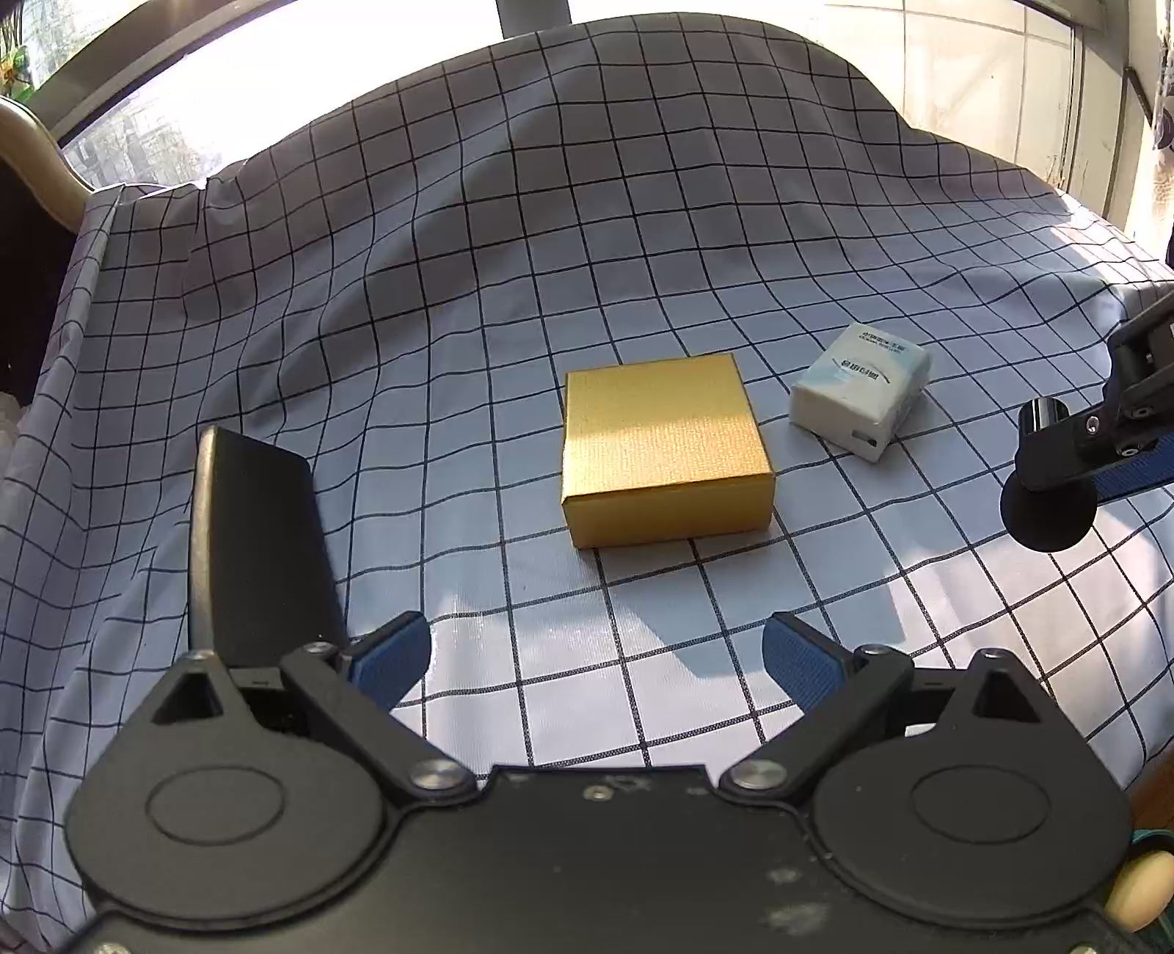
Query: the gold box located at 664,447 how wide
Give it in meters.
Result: 0.08 meters
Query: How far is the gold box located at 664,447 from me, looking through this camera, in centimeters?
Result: 22 centimeters
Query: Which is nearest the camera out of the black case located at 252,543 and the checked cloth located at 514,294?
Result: the black case
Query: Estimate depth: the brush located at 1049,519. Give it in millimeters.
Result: 135 millimeters
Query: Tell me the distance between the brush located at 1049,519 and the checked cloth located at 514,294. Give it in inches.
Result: 13 inches
